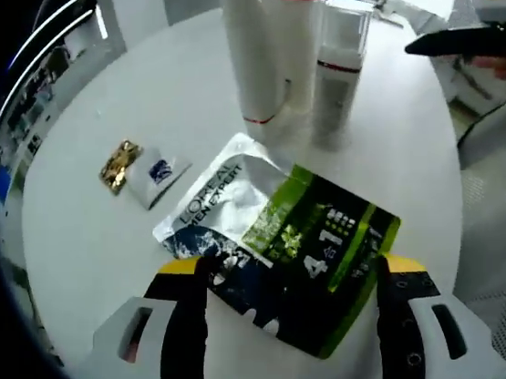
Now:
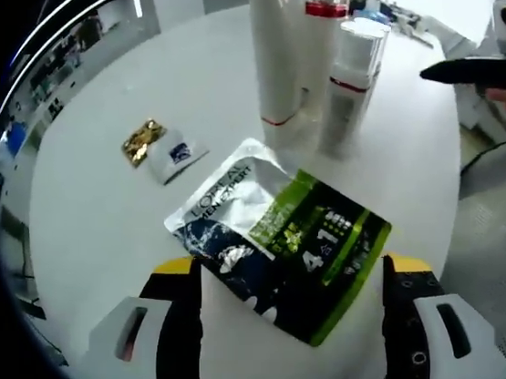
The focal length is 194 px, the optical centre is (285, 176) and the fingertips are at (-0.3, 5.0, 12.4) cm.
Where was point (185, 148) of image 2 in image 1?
[165, 166]
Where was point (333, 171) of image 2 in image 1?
[328, 164]
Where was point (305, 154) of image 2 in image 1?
[295, 150]
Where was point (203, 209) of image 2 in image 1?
[192, 215]
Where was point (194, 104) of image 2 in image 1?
[169, 117]
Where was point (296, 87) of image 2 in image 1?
[278, 79]
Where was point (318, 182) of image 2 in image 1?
[316, 177]
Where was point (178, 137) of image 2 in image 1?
[156, 155]
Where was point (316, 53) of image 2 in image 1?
[295, 40]
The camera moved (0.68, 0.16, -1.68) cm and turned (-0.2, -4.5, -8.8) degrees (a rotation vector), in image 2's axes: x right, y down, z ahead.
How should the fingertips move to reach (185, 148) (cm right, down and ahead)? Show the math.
Match in image 1: (165, 166)
Lens distortion: too large to triangulate
Depth by eye ≈ 18.9 cm
Right of the camera ≈ -10.9 cm
Down from the camera ≈ -3.0 cm
From the fingertips = (right, down, depth) − fingertips = (-10.9, -3.0, 18.9) − (-0.3, 5.0, 12.4) = (-10.6, -8.0, 6.5) cm
Would closing now pinch that exact spot? no
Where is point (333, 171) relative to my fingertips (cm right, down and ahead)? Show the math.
Match in image 1: (328, 164)
Lens distortion: small
With the camera's turn undone = (328, 164) rotated by (0.2, 4.5, 8.8) degrees = (346, 171)
Shift in x = 346 − 333 = 13 px
Pixels from centre = 346 − 285 = 61 px
Depth = (focal length × move right − pixels from centre × move ahead) / shift = (194 × 0.68 − 61 × (-1.68)) / 13 = (131.92 − (-102.48)) / 13 = 234.4 / 13 = 18.0 cm
Right of the camera = (x − centre x) × depth / focal length = (333 − 285) × 18.0 / 194 = 4.5 cm
Down from the camera = (y − centre y) × depth / focal length = (171 − 176) × 18.0 / 194 = -0.5 cm
From the fingertips = (right, down, depth) − fingertips = (4.5, -0.5, 18.0) − (-0.3, 5.0, 12.4) = (4.8, -5.5, 5.6) cm
Would closing now pinch that exact spot? no
